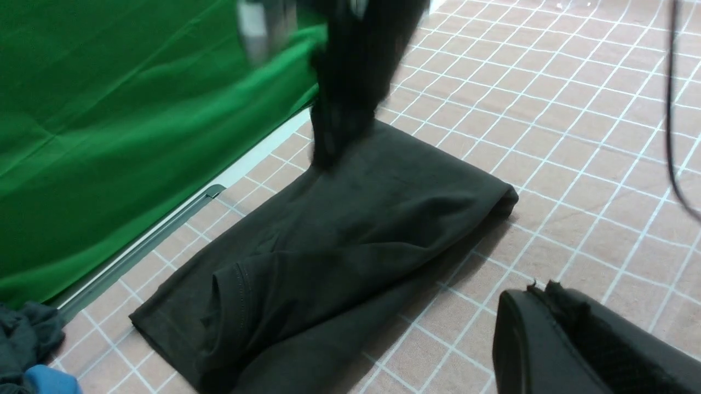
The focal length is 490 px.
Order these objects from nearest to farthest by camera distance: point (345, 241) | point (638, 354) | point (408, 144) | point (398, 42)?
point (638, 354) < point (398, 42) < point (345, 241) < point (408, 144)

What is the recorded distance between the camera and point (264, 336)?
448mm

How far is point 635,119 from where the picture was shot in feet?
1.84

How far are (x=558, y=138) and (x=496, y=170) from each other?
0.08 meters

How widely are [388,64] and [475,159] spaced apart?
26.9 centimetres

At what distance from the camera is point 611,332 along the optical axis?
9.6 cm

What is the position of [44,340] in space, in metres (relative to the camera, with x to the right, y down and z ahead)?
(-0.315, 0.140, 0.506)

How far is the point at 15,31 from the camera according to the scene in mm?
453

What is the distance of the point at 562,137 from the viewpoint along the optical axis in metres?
0.57

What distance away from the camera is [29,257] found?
52.7 centimetres

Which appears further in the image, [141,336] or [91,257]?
[91,257]

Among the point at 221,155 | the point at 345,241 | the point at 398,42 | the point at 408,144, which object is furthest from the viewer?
the point at 221,155

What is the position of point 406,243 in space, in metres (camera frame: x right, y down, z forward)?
(0.051, 0.039, 0.470)

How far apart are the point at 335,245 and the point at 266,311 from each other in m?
0.09

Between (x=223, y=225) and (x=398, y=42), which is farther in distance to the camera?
(x=223, y=225)

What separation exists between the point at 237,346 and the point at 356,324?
111mm

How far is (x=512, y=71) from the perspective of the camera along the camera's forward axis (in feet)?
2.21

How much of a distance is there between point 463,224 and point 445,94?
0.26 metres

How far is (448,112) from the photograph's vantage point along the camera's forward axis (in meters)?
0.64

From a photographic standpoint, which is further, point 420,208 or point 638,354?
point 420,208

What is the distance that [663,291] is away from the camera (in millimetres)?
417

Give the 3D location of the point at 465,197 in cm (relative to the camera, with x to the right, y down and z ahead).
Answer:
(11.1, -0.6, 48.7)

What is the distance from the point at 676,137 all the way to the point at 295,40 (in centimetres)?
47.5
